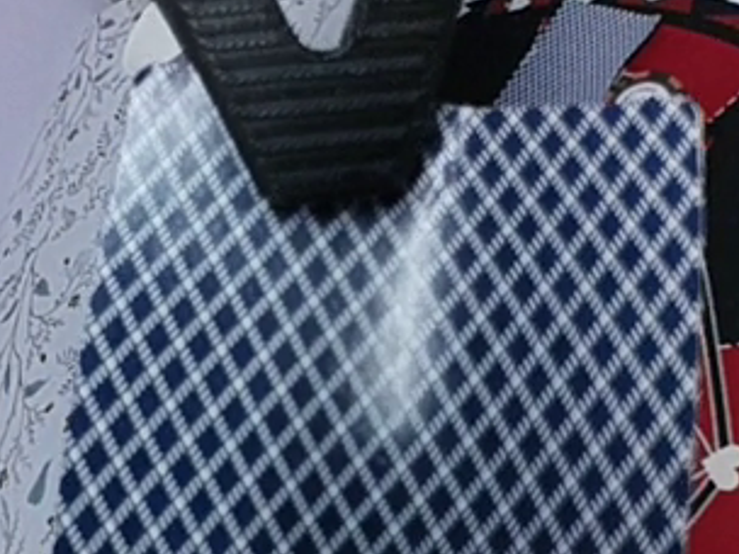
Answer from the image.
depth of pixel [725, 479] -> around 261 mm
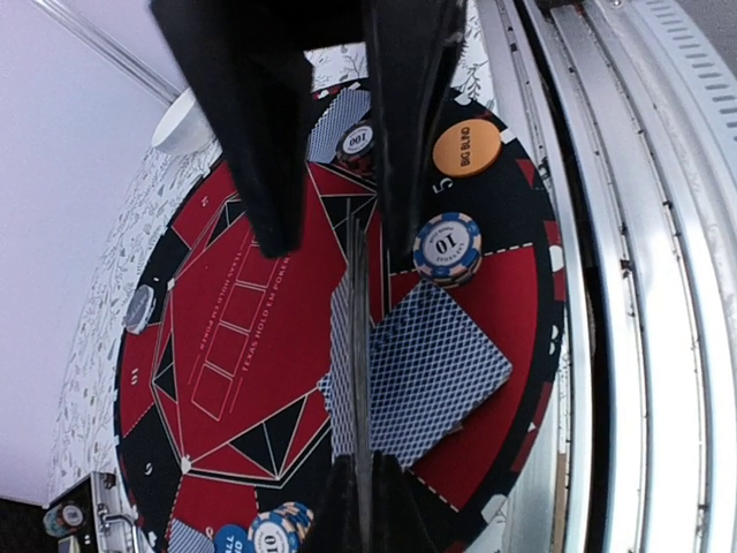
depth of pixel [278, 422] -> around 241 mm
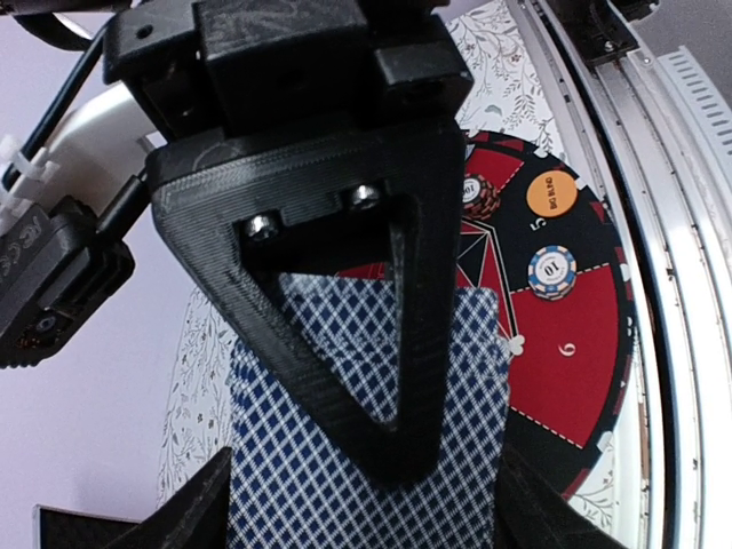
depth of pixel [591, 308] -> around 263 mm
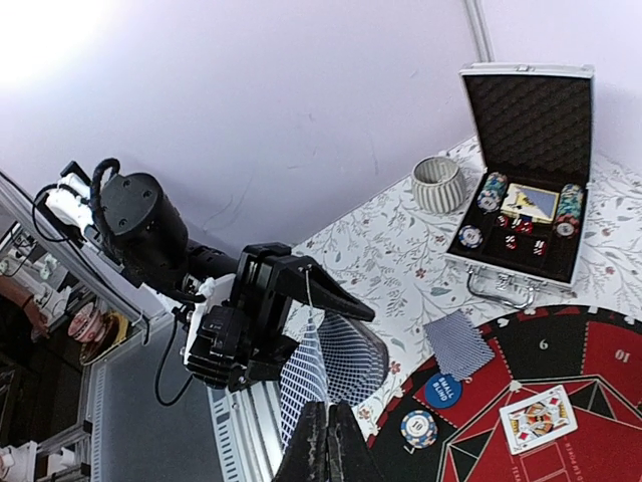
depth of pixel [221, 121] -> around 593 mm
